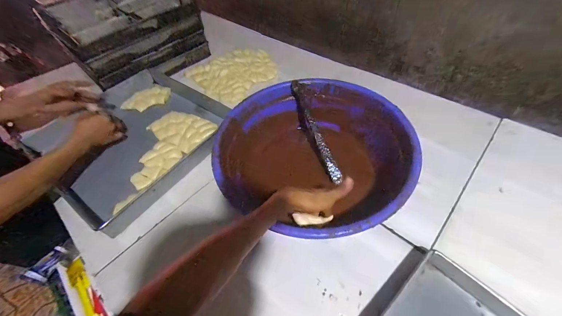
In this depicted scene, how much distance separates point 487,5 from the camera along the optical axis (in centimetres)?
84.5

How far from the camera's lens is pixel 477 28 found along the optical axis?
90.0 centimetres

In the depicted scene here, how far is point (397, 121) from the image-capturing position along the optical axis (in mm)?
546

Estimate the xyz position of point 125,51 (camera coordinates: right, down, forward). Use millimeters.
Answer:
(-548, -373, 859)

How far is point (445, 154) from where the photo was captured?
2.117ft

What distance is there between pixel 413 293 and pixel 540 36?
955 millimetres

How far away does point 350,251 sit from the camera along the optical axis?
526 mm

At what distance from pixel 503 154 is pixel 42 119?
1290 mm

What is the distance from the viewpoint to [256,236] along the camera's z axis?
0.508 metres

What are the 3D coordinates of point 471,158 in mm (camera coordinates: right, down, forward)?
(488, 1, 623)

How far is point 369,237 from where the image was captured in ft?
1.787

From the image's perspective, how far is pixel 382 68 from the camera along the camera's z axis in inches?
47.02

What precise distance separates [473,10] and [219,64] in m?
0.964

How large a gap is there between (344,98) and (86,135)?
2.170 ft

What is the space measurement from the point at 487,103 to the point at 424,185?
2.229 feet

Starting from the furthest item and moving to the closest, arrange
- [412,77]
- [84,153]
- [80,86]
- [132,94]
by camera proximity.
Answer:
[412,77] → [132,94] → [80,86] → [84,153]

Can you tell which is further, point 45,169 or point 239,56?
point 239,56

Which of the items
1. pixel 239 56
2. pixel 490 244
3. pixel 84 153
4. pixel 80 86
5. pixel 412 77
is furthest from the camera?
pixel 412 77

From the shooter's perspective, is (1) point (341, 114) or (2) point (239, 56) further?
(2) point (239, 56)

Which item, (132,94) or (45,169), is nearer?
(45,169)

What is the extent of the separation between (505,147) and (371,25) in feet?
2.637

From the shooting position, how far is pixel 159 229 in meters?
0.588

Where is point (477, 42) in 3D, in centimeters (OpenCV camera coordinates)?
(74.2, -43.5, 92.2)
